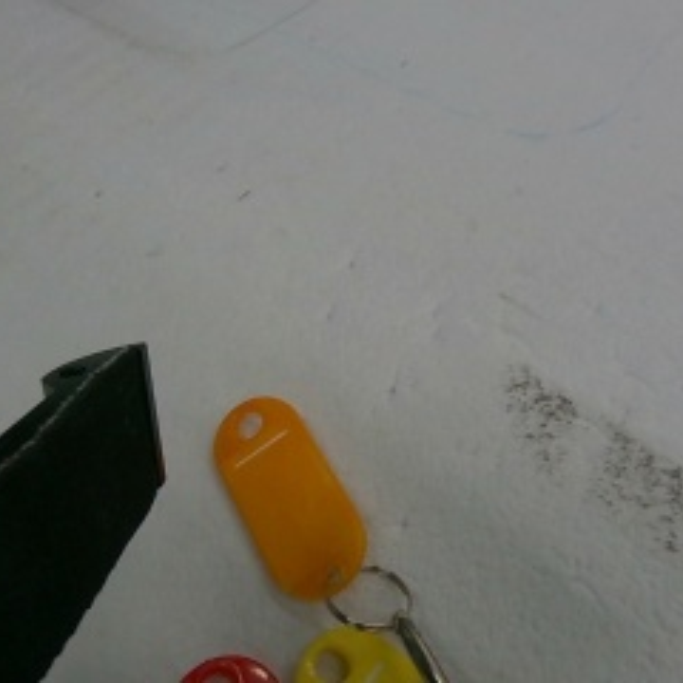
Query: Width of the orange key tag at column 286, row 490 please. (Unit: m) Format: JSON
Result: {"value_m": 0.022}
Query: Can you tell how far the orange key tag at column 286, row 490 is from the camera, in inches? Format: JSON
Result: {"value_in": 5.2}
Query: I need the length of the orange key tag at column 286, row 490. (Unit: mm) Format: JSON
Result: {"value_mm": 48}
